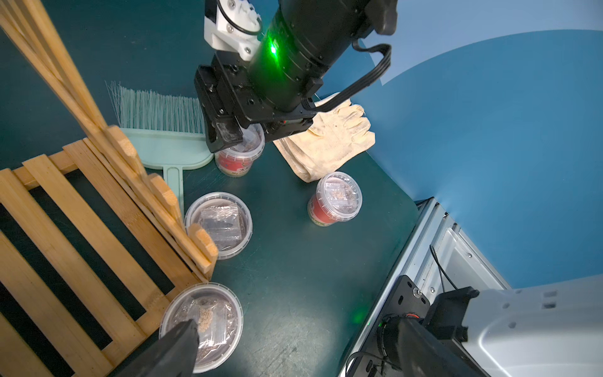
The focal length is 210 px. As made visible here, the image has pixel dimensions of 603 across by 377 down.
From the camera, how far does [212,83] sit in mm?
194

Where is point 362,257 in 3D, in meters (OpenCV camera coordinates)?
(0.109, 0.083, 0.352)

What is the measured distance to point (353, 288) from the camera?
1.072 ft

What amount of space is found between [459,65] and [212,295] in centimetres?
44.4

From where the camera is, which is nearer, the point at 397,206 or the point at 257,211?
the point at 257,211

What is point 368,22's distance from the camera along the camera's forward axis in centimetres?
13.0

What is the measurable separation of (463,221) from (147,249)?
1.854 ft

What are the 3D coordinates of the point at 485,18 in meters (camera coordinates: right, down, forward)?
(0.248, -0.230, 0.280)

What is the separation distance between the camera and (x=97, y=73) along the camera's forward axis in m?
0.288

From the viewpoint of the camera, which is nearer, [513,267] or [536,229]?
[536,229]

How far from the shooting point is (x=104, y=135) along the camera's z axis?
136 mm

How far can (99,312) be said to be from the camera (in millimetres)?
197

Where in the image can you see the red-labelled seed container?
(237, 163)

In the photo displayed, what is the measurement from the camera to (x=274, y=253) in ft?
0.974

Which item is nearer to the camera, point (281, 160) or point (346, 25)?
point (346, 25)

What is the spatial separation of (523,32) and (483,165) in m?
0.180

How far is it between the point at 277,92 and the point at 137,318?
0.812 feet

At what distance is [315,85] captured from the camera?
0.174 meters
